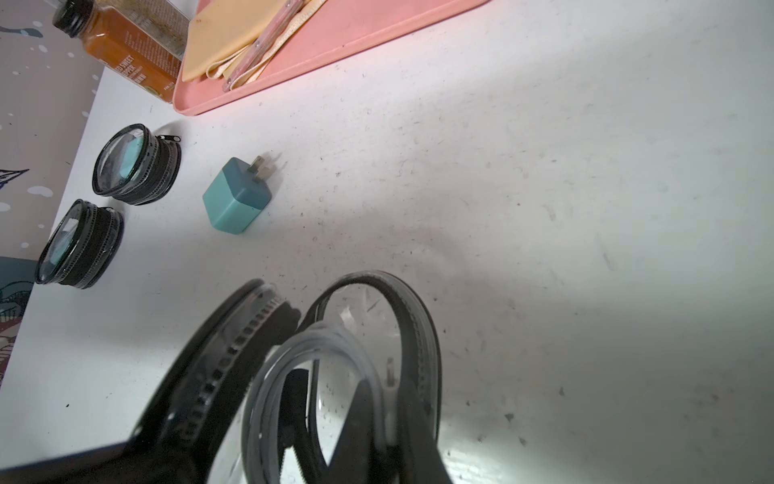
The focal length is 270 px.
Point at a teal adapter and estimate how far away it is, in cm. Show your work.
Position in the image: (238, 195)
Endpoints: (214, 228), (263, 159)
Span in pixels = √((263 − 214)² + (228 − 159)²) = 85 px
Physical span ≈ 7.1 cm
Depth = focal length × physical span / span in pixels = 270 × 7.1 / 85 = 22.6 cm
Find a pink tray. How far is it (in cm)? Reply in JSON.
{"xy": [350, 26], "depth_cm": 23.2}
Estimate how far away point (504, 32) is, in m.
0.17
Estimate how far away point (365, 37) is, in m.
0.21
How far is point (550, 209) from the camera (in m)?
0.14
